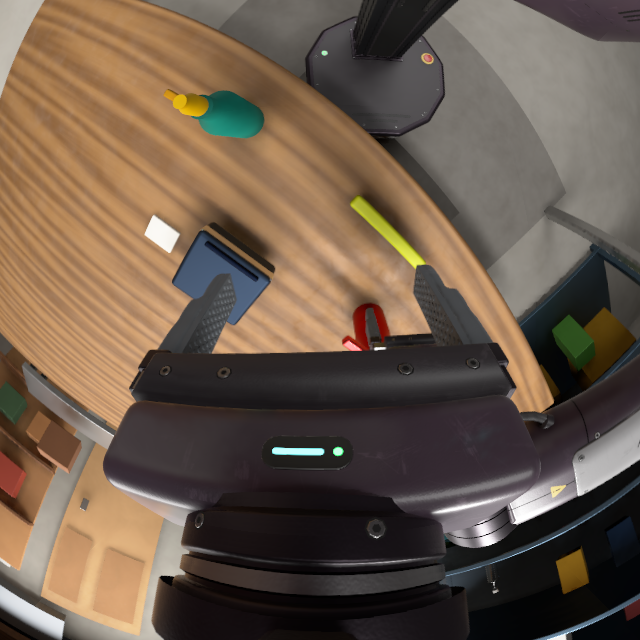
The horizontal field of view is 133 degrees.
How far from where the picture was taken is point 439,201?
1.174 metres

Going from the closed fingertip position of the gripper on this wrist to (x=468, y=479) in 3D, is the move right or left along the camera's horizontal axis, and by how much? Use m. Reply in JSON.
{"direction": "right", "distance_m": 0.028}

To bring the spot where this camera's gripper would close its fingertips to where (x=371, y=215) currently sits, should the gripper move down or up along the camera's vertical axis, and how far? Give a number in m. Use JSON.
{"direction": "up", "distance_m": 0.148}

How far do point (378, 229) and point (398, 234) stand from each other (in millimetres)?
37

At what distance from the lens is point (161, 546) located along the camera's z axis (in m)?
1.893

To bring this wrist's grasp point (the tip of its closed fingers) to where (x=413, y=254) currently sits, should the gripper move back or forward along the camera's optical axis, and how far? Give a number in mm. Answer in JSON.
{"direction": "forward", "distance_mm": 297}

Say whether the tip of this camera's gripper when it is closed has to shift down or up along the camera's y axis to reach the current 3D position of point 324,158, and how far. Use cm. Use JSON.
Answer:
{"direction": "up", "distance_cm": 23.5}

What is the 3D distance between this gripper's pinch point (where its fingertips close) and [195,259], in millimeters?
312

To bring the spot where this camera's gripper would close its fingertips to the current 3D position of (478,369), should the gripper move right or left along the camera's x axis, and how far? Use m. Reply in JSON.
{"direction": "right", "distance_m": 0.043}

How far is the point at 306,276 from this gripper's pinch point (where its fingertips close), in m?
0.353

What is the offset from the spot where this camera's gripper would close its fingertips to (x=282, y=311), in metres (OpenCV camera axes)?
(-0.078, 0.006, 0.392)

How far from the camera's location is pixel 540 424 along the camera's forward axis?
0.124 metres

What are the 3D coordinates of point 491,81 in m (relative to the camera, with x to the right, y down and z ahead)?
(0.828, -1.152, 0.779)

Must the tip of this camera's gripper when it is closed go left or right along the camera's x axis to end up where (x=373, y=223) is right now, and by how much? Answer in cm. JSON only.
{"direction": "right", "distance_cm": 8.7}

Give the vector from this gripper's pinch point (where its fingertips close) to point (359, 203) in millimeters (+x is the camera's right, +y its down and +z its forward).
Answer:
(62, -165, 250)

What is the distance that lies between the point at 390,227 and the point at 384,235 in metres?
0.017

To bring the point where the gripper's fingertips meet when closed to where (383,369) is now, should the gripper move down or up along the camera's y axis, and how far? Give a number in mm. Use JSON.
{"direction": "down", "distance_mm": 36}

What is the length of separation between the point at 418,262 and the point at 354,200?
16.1 cm

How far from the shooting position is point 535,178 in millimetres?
1035

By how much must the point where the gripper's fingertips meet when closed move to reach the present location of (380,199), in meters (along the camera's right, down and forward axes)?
(0.100, -0.179, 0.261)
